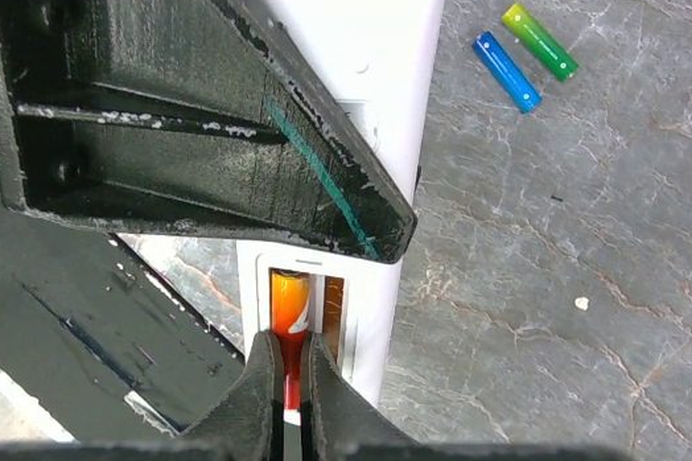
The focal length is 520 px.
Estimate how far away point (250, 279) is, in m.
0.139
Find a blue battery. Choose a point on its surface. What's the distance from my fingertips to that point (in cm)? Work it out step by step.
Where the fingertips would meet: at (292, 344), depth ≈ 14.9 cm
Blue battery: at (489, 49), depth ≈ 24.4 cm
Forward = object depth - fingertip depth = 24.4 - 14.9 = 9.5 cm
Right of the fingertips ≈ 9.2 cm
Down from the fingertips ≈ -12.8 cm
Distance = √(forward² + right² + down²) = √(9.5² + 9.2² + (-12.8)²) = 18.4 cm
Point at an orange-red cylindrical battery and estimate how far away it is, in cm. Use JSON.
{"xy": [289, 287], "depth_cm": 13.6}
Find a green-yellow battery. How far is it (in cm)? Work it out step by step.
Location: (523, 25)
Edge pixels: (508, 10), (573, 75)
Size in the image = √((573 - 508)² + (75 - 10)²) = 92 px
True size ≈ 4.3 cm
Depth = focal length · true size / size in the image = 520 · 4.3 / 92 = 24.3 cm
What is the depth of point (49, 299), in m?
0.309
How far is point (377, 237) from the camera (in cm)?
10.9
